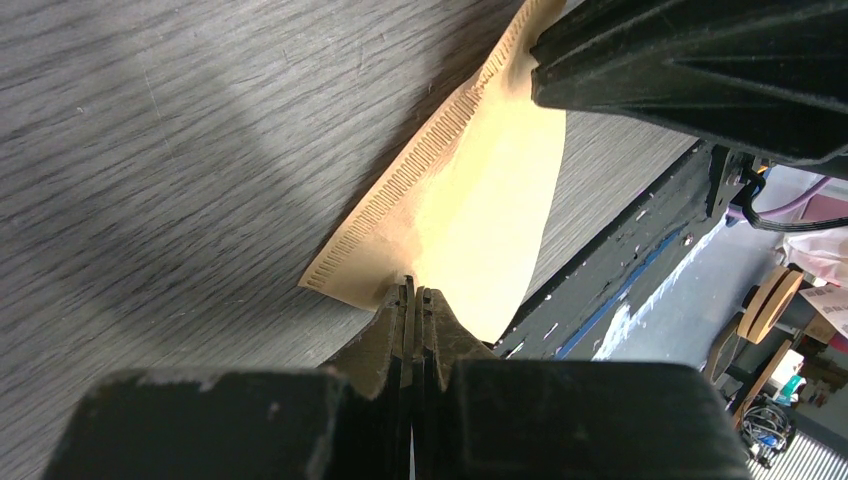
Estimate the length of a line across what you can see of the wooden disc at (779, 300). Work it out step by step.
Physical size ≈ 11.6 cm
Edges: (752, 341), (798, 272)
Apparent size = √((798 - 752)² + (341 - 272)²) = 83 px
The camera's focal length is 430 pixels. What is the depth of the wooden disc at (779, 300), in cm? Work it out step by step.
Depth = focal length × physical size / apparent size = 430 × 11.6 / 83 = 60.1 cm
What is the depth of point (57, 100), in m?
0.07
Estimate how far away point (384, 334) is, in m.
0.10
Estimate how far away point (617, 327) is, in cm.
31.7
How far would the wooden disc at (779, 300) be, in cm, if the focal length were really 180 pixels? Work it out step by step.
Depth = focal length × physical size / apparent size = 180 × 11.6 / 83 = 25.2 cm
